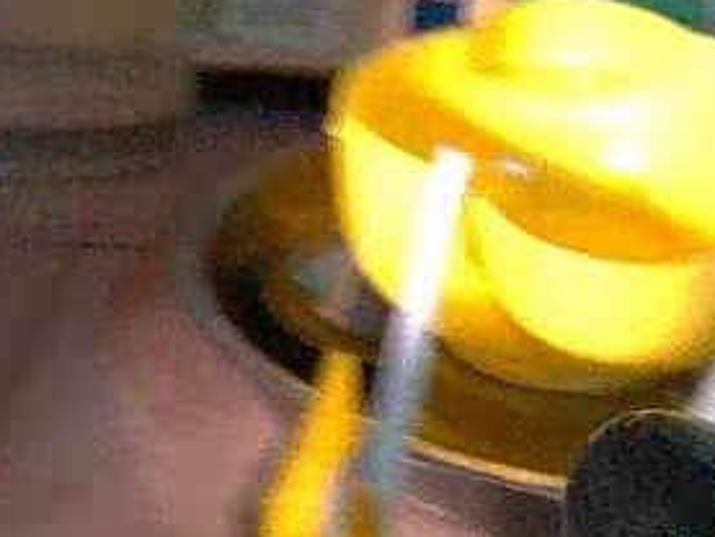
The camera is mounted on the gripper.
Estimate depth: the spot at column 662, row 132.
approx. 287 mm
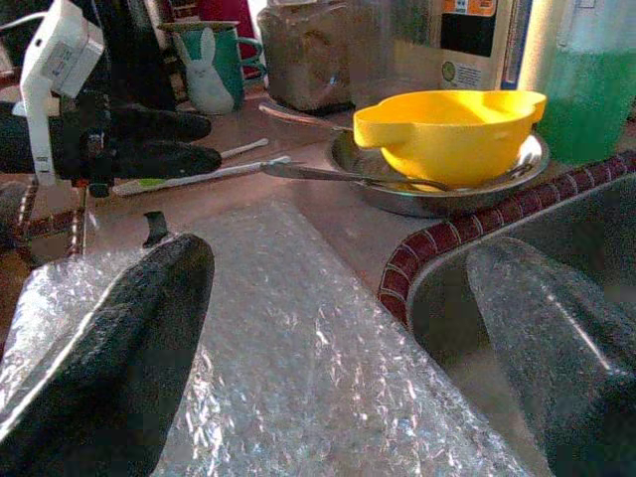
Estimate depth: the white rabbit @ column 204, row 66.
approx. 475 mm
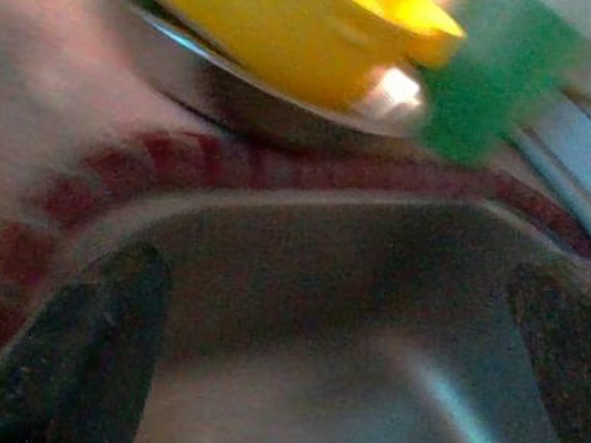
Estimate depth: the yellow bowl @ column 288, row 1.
approx. 167 mm
